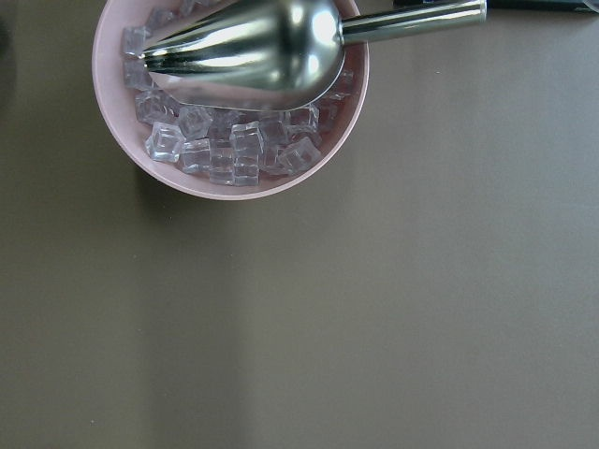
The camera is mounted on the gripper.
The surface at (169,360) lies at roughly 408 mm from the camera.
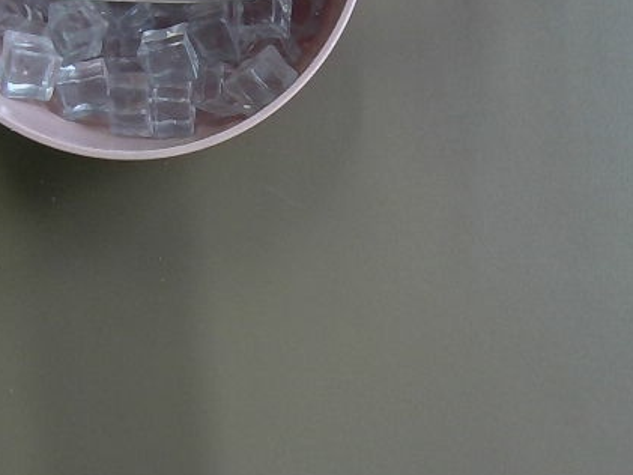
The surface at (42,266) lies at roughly 385 mm from the camera.
